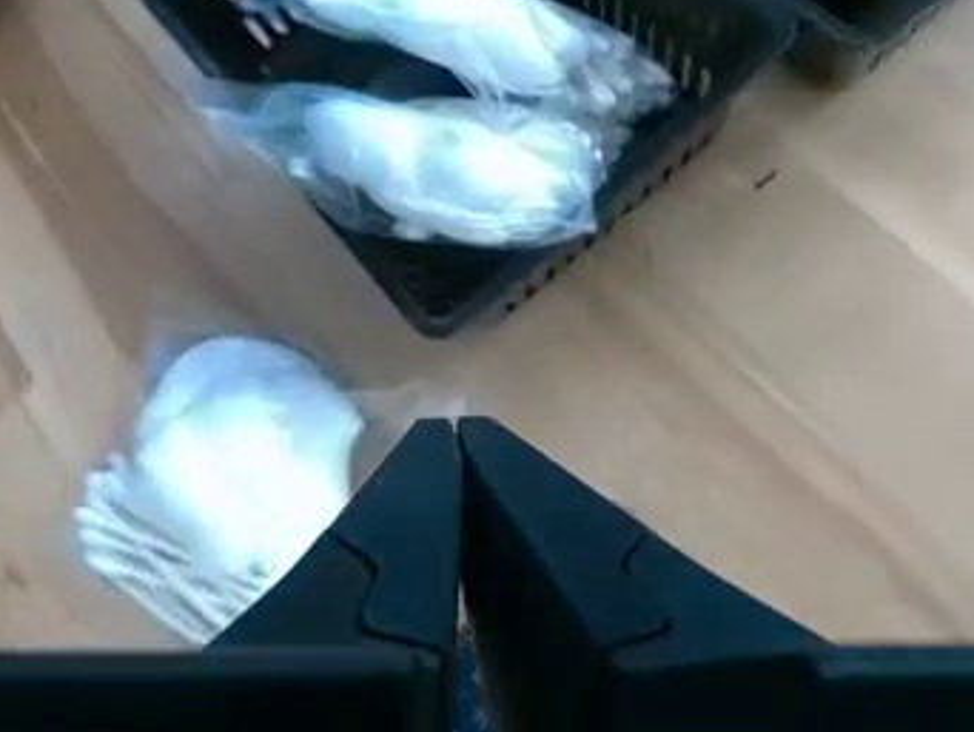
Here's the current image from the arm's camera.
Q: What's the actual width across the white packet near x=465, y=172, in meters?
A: I'd put it at 0.032 m.
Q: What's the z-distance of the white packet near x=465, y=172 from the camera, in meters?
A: The camera is 0.217 m from the white packet near x=465, y=172.
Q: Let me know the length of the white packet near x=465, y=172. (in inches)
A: That's around 3.3 in.
